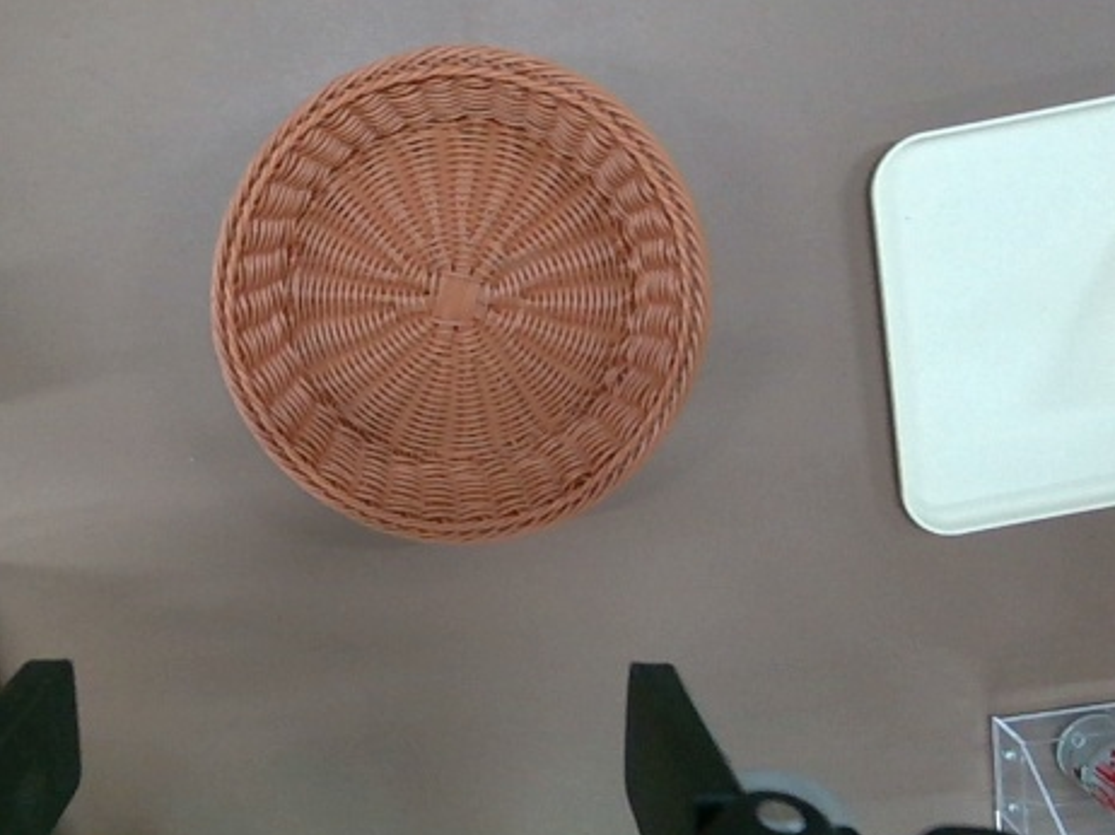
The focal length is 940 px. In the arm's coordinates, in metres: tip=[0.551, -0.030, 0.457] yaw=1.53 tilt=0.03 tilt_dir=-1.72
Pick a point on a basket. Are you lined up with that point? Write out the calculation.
Basket: at (459, 290)
Spot straight below the gripper: (425, 346)
Gap right in the image ≈ 0.023 m
Gap up in the image ≈ 0.035 m
Image right, in the arm's axes = (cos(yaw), sin(yaw)) = (cos(1.53), sin(1.53)) = (0.041, 0.999)
Image up, in the arm's axes = (-sin(yaw), cos(yaw)) = (-0.999, 0.041)
Move = gap right × image right + gap up × image up = 0.023 × (0.041, 0.999) + 0.035 × (-0.999, 0.041) = (-0.034, 0.024) m
Goal = tip + move = (0.551, -0.030) + (-0.034, 0.024) = (0.517, -0.006) m
Length of the move = √((-0.034)² + 0.024²) = 0.042 m
Lined up (within 0.02 m)? 0.042 ≥ 0.02, so no
